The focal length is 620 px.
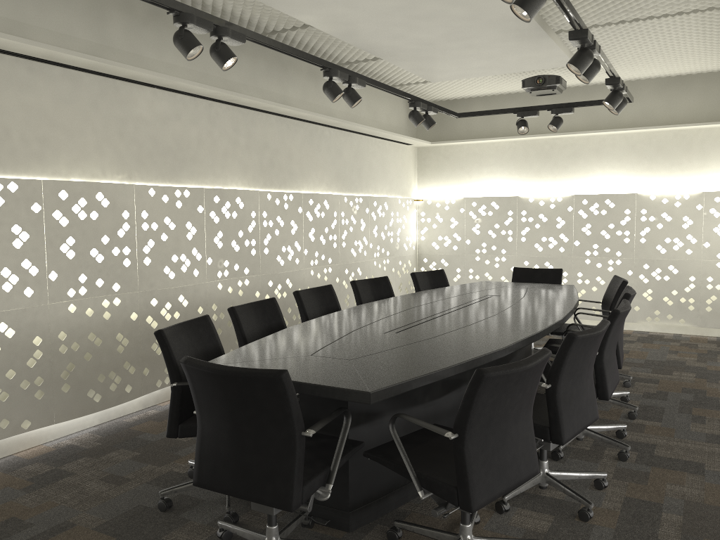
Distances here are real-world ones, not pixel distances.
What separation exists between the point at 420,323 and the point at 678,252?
4.01 meters

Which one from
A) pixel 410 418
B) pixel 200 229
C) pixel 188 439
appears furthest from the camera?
pixel 200 229

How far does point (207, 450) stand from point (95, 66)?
2.32m

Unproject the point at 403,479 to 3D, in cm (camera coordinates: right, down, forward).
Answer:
(18, 88, 261)

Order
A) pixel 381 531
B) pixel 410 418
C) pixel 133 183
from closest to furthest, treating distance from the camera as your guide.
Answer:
pixel 410 418 → pixel 381 531 → pixel 133 183

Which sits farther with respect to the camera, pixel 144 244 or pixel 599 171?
pixel 599 171

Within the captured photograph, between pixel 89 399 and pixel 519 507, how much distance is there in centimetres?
239

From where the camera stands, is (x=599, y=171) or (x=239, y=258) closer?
(x=239, y=258)

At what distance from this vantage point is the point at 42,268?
3254 millimetres

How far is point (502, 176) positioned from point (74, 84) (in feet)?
15.7

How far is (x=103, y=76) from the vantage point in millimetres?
3586

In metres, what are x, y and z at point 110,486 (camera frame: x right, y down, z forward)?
(-1.13, 0.98, 2.82)

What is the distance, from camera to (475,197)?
7.01 metres

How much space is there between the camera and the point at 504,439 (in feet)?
6.51

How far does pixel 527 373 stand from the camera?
1.95 meters

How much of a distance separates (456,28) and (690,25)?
7.10ft

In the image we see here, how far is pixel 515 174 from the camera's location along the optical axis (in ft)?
22.7

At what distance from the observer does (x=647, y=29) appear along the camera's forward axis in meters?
4.37

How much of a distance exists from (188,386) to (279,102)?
10.2ft

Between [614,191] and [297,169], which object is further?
[614,191]

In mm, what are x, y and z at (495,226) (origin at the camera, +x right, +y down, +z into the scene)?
(1539, -500, 7088)

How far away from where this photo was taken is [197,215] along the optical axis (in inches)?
167

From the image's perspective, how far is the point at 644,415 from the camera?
3737 millimetres
